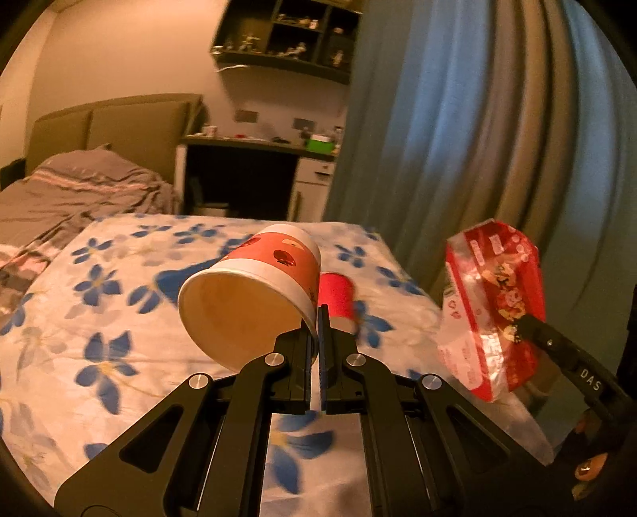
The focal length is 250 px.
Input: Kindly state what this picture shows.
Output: The picture shows two black grippers in a bedroom, one holding a paper cup and the other holding a red packet.
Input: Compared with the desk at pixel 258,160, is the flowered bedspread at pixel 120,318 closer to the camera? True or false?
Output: True
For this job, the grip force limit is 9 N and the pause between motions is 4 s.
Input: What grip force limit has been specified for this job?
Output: The specified grip force limit is 9 N.
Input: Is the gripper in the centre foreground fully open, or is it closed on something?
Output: It is closed on a paper cup.
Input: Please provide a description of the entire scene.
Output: A black gripper holds a paper cup above a surface covered with a white cloth patterned with blue flowers, while a second gripper at the right holds a red packet. Another red cup stands behind the held one. In the background are a bed with a padded headboard, a desk, a dark wall shelf and long curtains.
